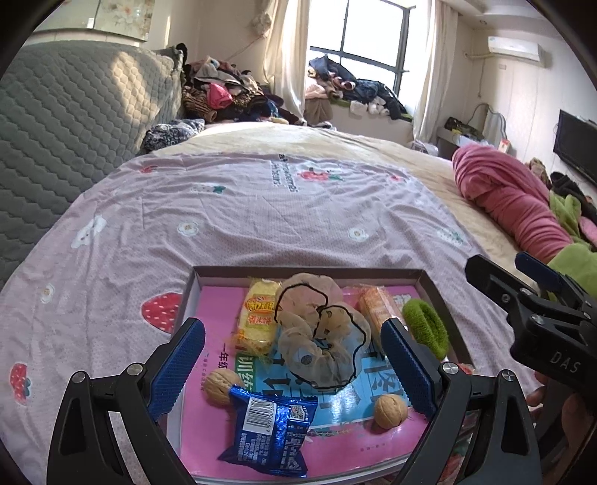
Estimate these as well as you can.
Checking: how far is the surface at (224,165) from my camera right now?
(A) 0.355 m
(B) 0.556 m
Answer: (B)
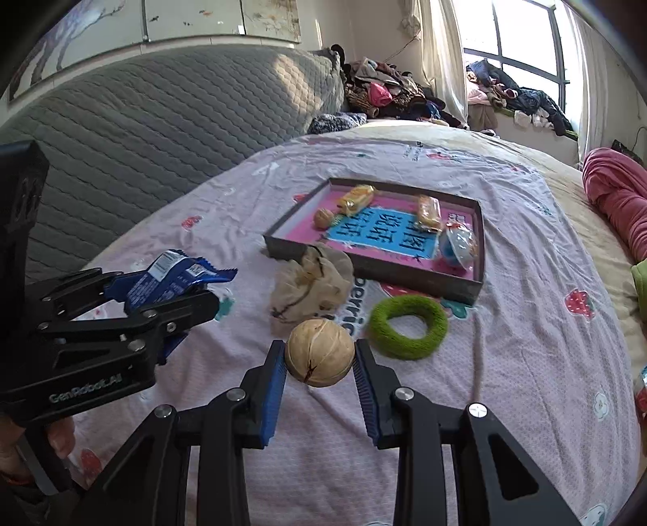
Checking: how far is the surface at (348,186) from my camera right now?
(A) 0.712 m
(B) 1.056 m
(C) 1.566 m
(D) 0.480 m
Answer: (D)
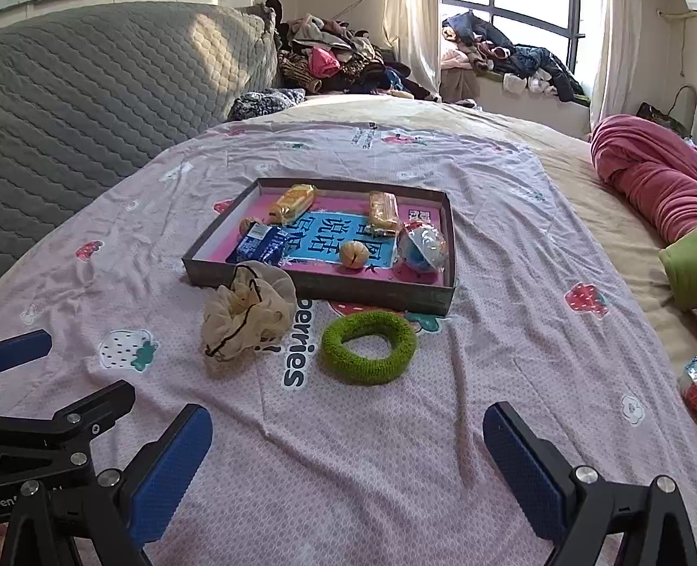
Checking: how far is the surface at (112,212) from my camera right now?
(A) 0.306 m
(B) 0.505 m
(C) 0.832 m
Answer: (B)
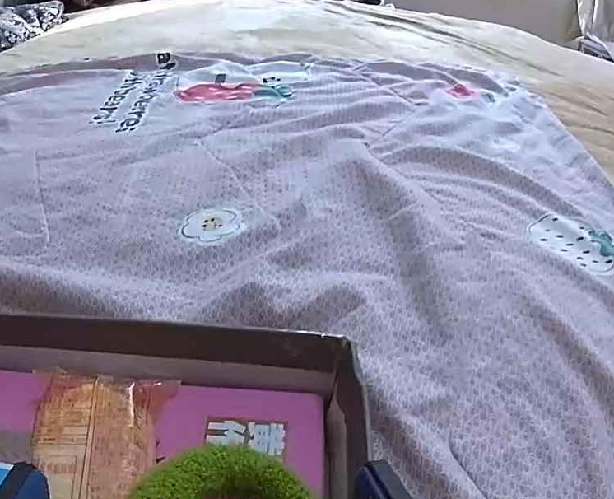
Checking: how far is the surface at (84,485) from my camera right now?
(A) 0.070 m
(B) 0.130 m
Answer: (B)
